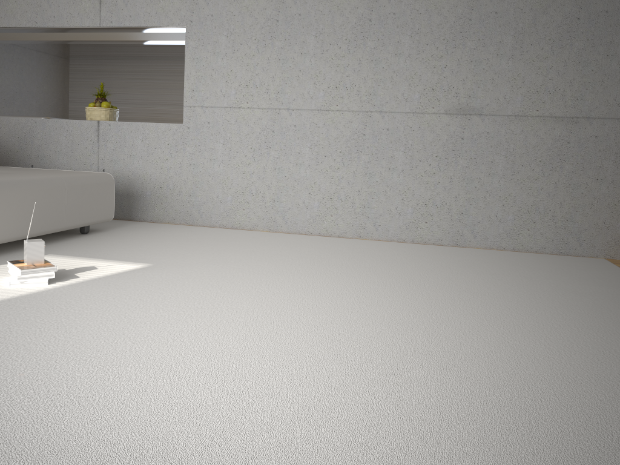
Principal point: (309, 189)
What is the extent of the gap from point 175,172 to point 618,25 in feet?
13.7

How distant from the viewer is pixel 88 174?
455 centimetres

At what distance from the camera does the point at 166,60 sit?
972 cm

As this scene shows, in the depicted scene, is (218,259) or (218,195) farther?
(218,195)

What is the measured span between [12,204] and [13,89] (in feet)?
20.3

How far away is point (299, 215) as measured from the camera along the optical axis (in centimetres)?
513

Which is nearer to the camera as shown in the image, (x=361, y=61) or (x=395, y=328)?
(x=395, y=328)

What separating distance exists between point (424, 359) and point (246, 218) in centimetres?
332

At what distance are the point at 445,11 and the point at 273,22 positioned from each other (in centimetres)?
157

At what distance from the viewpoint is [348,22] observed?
4.91 metres

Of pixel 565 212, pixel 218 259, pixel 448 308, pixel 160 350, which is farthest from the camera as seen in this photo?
pixel 565 212

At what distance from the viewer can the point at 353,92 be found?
4.94 m

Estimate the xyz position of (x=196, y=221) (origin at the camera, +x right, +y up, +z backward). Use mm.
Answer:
(-1137, -317, -5360)

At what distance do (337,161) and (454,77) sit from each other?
50.6 inches

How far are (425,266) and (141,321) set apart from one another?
2185 mm

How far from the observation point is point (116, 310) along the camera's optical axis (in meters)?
2.56

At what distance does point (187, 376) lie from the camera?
6.13ft

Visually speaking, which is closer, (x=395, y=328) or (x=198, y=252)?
(x=395, y=328)

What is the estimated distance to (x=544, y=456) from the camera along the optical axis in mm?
1471

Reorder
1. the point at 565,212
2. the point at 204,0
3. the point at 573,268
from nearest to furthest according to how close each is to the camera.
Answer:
the point at 573,268, the point at 565,212, the point at 204,0

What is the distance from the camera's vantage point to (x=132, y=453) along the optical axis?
4.57ft

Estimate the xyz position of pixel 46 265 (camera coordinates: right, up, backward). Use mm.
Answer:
(-1477, -426, -3005)

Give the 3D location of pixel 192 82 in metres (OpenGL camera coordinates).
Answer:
(-1.16, 1.06, -5.28)
